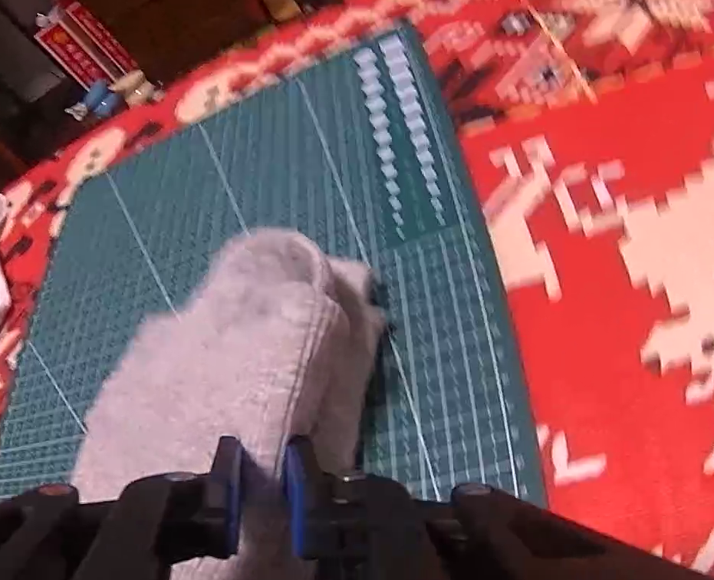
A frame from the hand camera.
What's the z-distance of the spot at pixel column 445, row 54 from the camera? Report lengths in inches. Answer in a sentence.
The depth is 12.3 inches.
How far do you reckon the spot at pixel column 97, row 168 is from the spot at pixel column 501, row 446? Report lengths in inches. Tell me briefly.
Straight line: 16.0 inches.
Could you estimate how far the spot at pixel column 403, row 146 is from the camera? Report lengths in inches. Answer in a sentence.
The spot at pixel column 403, row 146 sits about 11.1 inches away.
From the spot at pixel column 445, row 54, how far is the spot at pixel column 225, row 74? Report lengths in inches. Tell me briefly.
Around 8.0 inches.
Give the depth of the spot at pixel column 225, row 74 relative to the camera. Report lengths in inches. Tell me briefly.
Around 17.0 inches.
